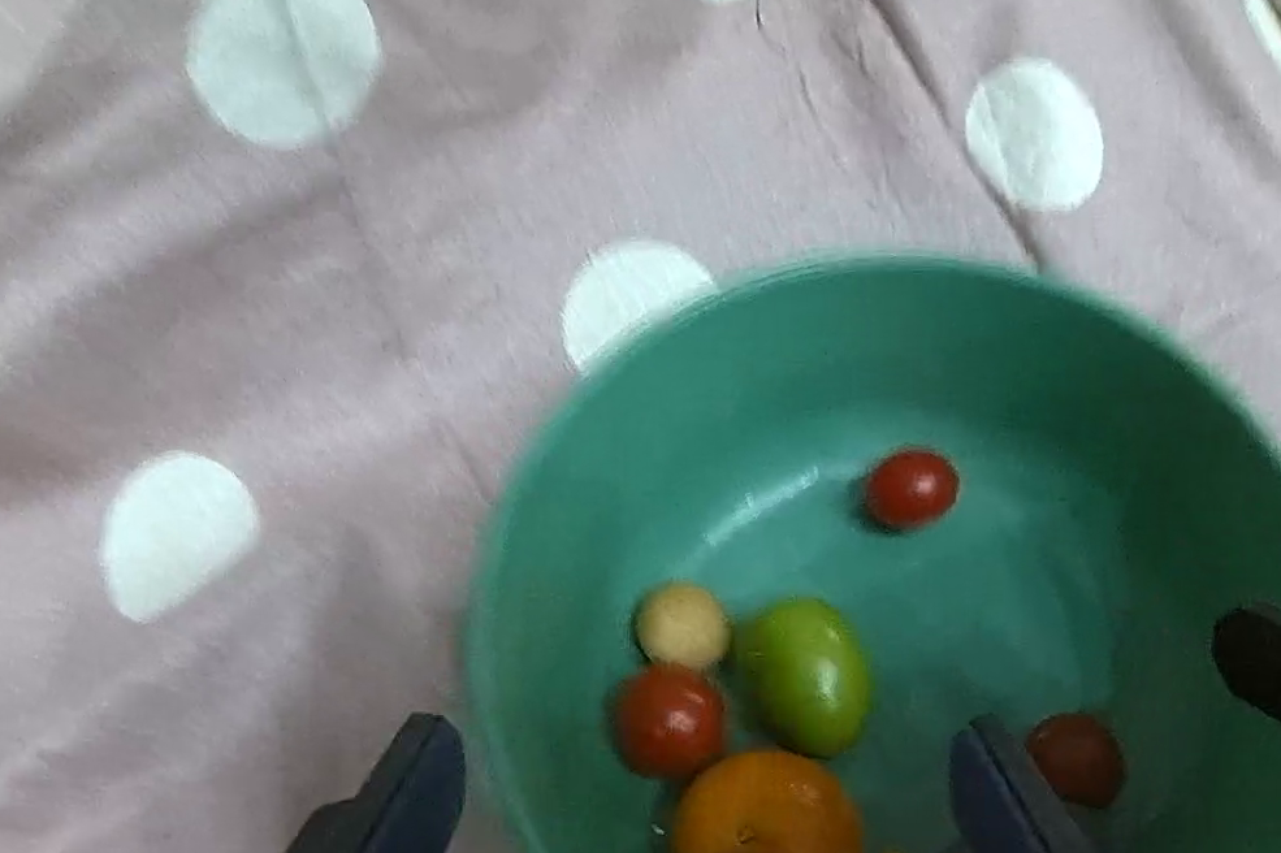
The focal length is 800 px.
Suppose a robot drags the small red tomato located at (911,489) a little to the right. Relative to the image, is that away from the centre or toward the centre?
Away from the centre
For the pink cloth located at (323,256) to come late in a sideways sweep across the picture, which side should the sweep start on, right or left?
Right
